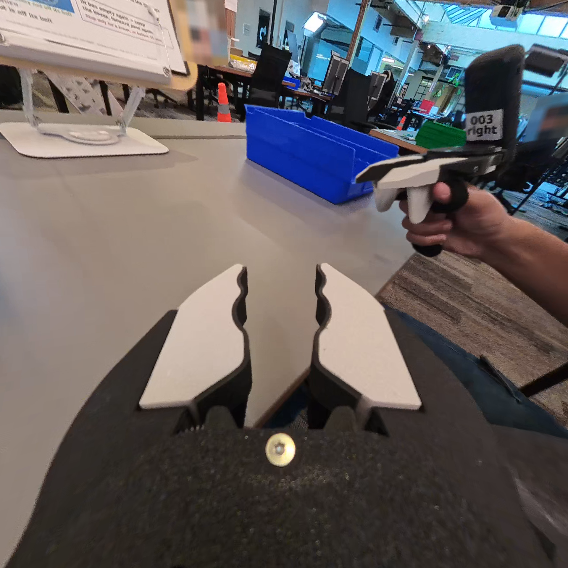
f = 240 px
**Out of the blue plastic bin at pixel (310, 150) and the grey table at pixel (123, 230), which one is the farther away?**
The blue plastic bin.

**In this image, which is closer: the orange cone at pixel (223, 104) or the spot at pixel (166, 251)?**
The spot at pixel (166, 251).

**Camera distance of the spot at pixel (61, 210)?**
10.9 in.

